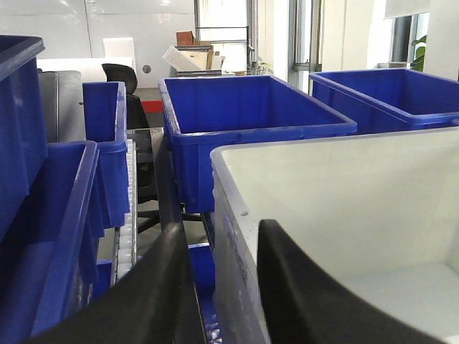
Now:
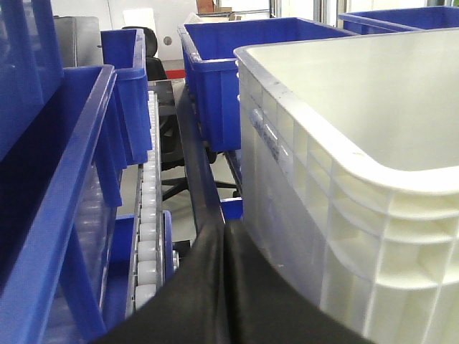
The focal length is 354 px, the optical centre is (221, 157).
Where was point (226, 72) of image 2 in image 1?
[203, 145]
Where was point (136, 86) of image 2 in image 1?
[117, 157]
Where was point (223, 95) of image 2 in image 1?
[199, 164]
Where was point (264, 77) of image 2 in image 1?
[234, 199]
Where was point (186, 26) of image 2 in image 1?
[166, 81]
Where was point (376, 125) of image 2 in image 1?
[335, 213]
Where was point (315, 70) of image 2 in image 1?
[281, 168]
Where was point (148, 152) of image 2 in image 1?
[125, 214]
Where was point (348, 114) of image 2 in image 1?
[311, 204]
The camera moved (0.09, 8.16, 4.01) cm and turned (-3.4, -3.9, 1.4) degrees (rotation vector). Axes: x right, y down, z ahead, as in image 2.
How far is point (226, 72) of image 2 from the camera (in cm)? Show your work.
Same point in image 1: (203, 145)
Lens distortion: small
Corrected for the turn = (203, 145) rotated by (3.4, 3.9, -1.4) degrees = (227, 124)
Disparity in y = 124 - 72 = 52 px
Pixels from centre = 124 - 157 = -33 px
Depth = (focal length · move down - pixels from centre · move ahead) / disparity = (354 · 8.16 - (-33) · 4.01) / 52 = (2888.64 - (-132.33)) / 52 = 3020.97 / 52 = 58.1 cm
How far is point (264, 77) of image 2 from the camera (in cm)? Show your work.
Same point in image 1: (234, 199)
Lens distortion: small
Corrected for the turn = (234, 199) rotated by (3.4, 3.9, -1.4) degrees = (259, 177)
Disparity in y = 177 - 77 = 100 px
Pixels from centre = 177 - 157 = 20 px
Depth = (focal length · move down - pixels from centre · move ahead) / disparity = (354 · 8.16 - 20 · 4.01) / 100 = (2888.64 - 80.2) / 100 = 2808.44 / 100 = 28.1 cm
